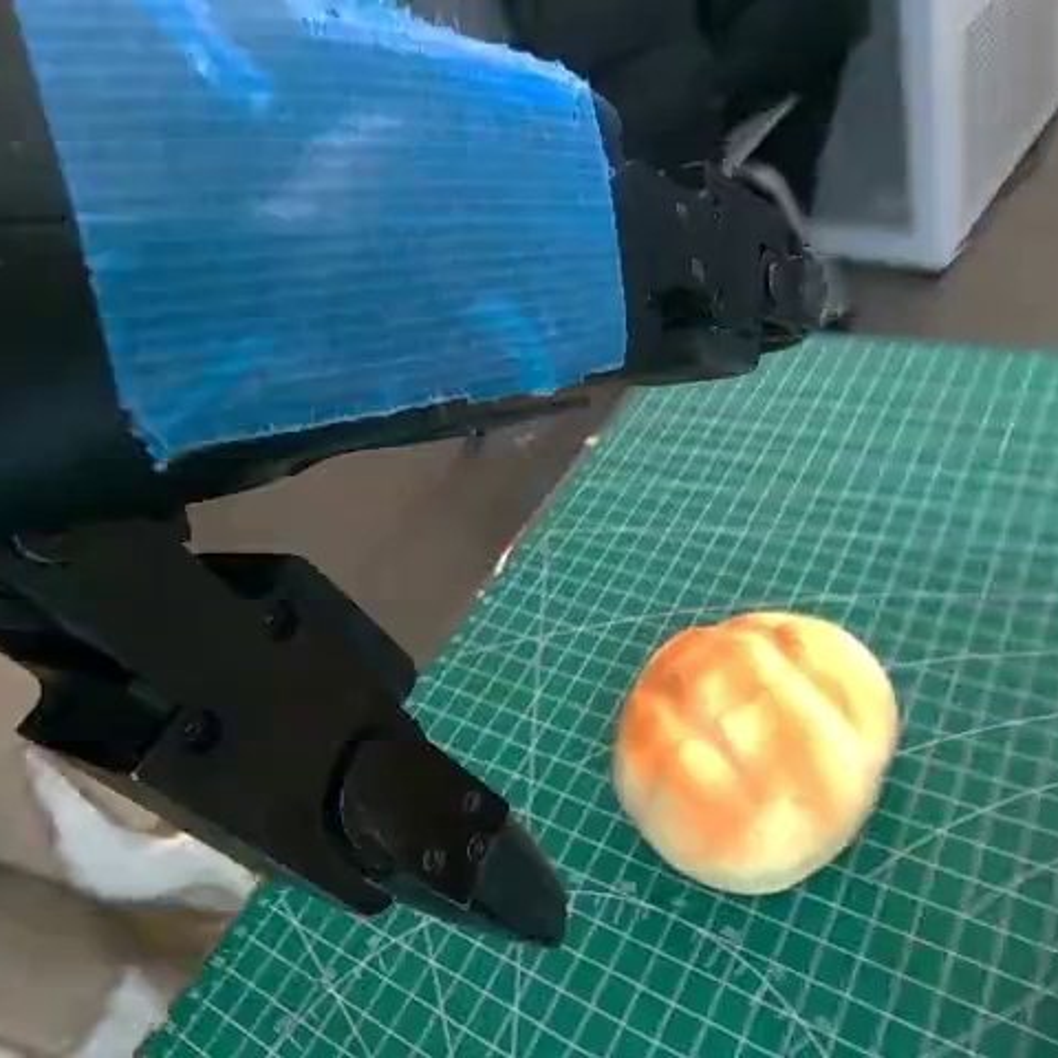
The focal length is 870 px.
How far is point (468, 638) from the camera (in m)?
0.325
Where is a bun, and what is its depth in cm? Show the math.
Position in the image: (761, 748)
Endpoints: (687, 876), (817, 618)
Size in the image = sqrt((817 - 687)^2 + (876 - 618)^2) = 289 px
Real size ≈ 7.6 cm
Distance = focal length * real size / size in the image = 870 * 7.6 / 289 = 22.9 cm
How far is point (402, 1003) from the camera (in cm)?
23.6
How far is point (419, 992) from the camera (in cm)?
23.7
